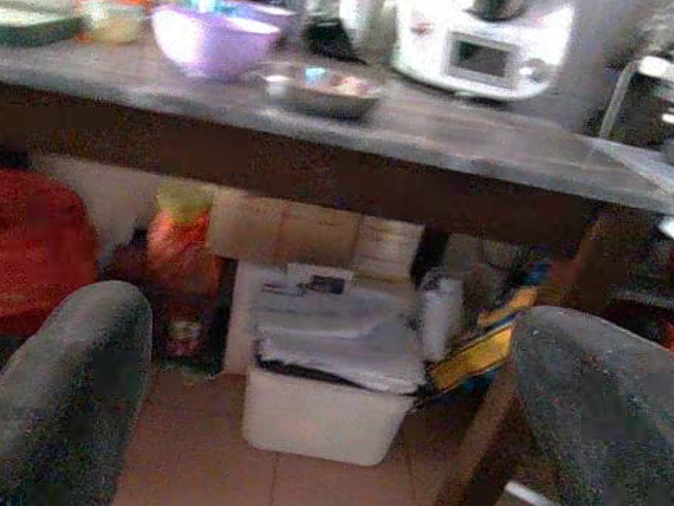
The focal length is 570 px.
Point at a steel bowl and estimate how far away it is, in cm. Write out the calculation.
Pixel: (312, 89)
Endpoints: (264, 81), (377, 99)
Span in the image = sqrt((377 - 264)**2 + (99 - 81)**2) = 114 px
True span ~ 12.2 cm
Depth = focal length * true span / span in the image = 570 * 12.2 / 114 = 61.0 cm
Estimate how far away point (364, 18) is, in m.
1.081
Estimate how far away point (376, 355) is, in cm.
104.6
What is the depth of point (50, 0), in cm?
73.4
